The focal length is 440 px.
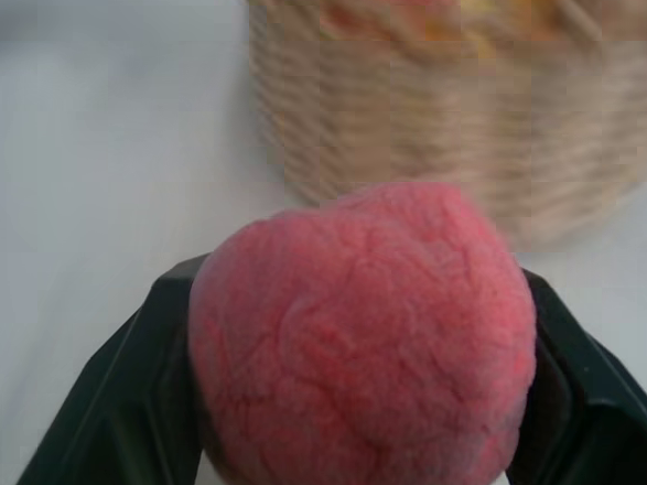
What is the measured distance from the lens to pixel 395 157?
15.2 centimetres

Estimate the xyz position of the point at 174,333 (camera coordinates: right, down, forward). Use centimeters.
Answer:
(-2.1, 1.3, 6.2)

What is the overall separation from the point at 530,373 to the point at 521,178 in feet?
0.343

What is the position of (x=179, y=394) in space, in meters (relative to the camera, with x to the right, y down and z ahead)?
(-0.020, 0.021, 0.060)

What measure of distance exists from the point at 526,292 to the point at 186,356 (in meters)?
0.051

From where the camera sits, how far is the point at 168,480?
0.060 metres

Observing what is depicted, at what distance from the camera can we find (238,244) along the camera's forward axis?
6.5 cm

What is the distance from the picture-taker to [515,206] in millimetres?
159

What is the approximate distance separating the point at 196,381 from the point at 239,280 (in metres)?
0.016

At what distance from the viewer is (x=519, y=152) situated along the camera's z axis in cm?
14.1

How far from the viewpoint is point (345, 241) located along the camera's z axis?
60 millimetres

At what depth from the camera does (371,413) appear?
2.12 inches

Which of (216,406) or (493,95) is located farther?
(493,95)

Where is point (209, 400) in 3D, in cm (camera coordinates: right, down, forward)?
(-1.6, 2.2, 6.1)

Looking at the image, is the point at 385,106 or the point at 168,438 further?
the point at 385,106

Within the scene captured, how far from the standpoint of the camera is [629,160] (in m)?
0.155

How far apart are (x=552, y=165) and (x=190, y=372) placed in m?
0.135

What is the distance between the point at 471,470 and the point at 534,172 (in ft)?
0.387

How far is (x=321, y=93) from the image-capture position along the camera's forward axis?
14.8cm

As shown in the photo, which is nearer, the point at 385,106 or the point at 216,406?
the point at 216,406
